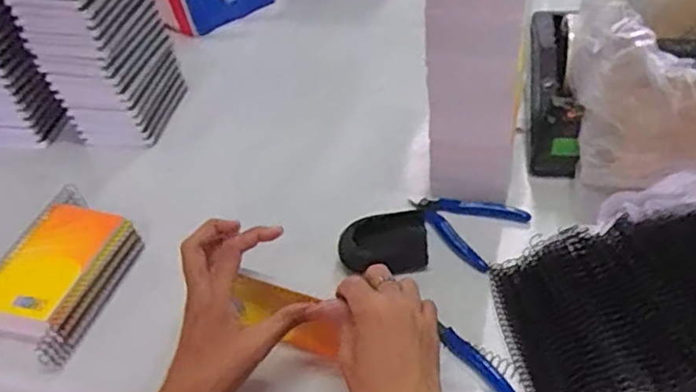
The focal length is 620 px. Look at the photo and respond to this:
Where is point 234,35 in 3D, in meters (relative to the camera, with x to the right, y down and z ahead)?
(-0.150, -0.213, 0.860)

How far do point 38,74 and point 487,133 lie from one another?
0.472 meters

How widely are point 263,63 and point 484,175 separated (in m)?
0.361

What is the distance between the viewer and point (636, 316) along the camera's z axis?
53.2 cm

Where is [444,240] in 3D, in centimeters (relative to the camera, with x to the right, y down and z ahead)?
(9.5, 4.4, 59.5)

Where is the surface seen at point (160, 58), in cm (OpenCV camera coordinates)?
(-21.6, -15.7, 74.6)

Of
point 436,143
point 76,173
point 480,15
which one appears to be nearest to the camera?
point 480,15

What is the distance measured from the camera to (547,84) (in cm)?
64.1

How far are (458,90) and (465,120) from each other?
0.109 feet

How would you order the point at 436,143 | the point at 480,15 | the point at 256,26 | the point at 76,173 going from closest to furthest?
1. the point at 480,15
2. the point at 436,143
3. the point at 76,173
4. the point at 256,26

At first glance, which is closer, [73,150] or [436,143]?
[436,143]

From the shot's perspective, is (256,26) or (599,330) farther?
(256,26)

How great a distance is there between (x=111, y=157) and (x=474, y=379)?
0.488 metres

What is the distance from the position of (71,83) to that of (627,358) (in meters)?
0.622

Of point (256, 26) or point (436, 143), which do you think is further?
point (256, 26)

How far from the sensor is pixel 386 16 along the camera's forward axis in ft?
2.915

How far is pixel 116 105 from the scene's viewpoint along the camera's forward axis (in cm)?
70.3

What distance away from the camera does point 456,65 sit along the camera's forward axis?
53.3 cm

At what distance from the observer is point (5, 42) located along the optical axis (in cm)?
65.9

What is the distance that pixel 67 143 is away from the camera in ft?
2.448

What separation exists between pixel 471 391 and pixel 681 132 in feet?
0.882

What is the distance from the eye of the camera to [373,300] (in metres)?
0.417

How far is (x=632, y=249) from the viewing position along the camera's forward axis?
53.7 centimetres
